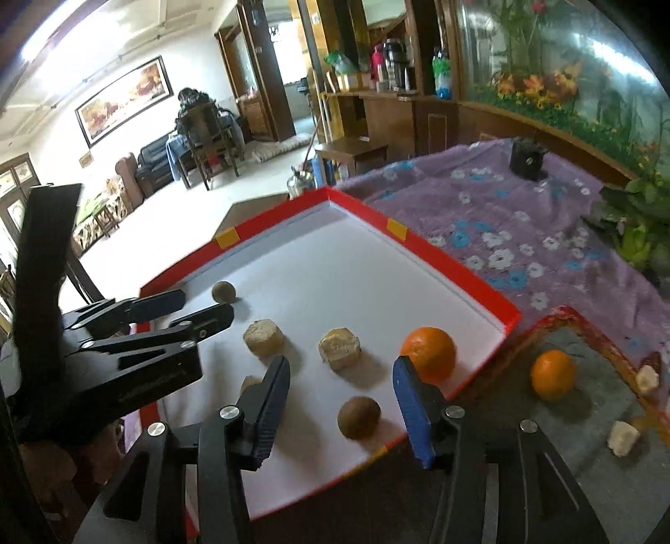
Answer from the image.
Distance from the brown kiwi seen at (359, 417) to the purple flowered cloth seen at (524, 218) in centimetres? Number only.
29.8
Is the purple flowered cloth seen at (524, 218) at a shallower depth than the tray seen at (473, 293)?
no
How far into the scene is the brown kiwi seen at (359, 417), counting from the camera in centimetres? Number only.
12.6
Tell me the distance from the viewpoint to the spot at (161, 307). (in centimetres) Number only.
17.0
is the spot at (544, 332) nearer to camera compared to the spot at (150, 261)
yes
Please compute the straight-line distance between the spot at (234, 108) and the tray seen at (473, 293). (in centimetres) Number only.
500.3
